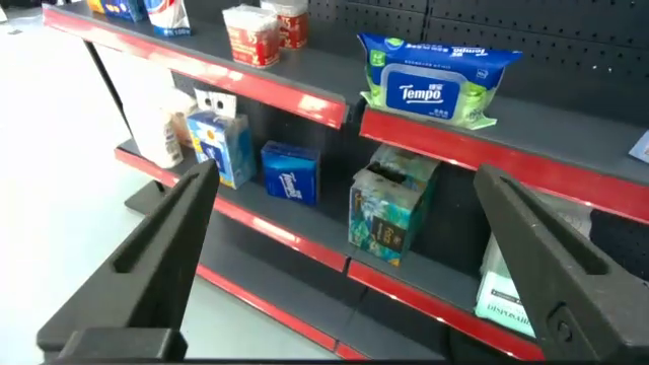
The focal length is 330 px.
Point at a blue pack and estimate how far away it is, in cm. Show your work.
Pixel: (433, 81)
Opposite edges: (431, 119), (440, 44)
Size in pixels = √((440 - 431)² + (119 - 44)²) = 76 px
Physical size ≈ 9.5 cm
Distance from the camera = focal length · physical size / size in pixels = 330 · 9.5 / 76 = 41.2 cm
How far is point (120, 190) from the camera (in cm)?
190.7
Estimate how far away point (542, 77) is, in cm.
57.2
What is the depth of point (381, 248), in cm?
74.5
